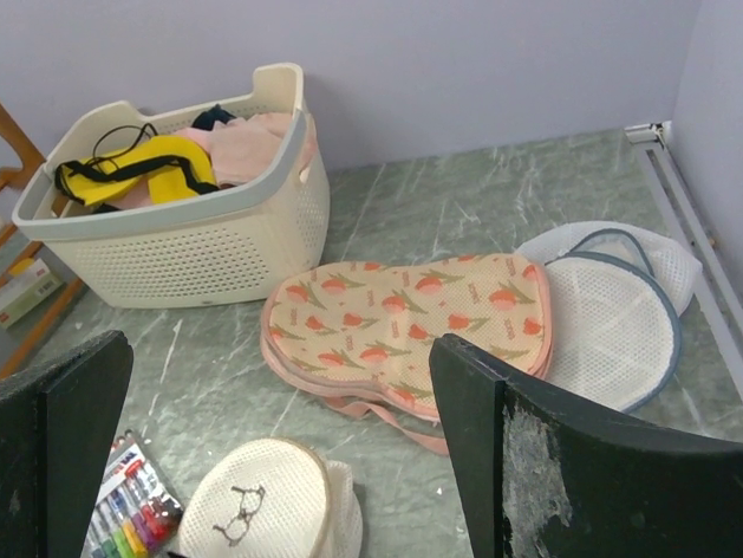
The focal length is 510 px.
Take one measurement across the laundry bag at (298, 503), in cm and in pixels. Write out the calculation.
Actual size ≈ 16.1 cm
Edges: (189, 503), (358, 503)
Size in the image = 358 − 189 = 169 px
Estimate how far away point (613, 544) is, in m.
0.06
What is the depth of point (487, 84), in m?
0.68
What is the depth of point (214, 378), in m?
0.63
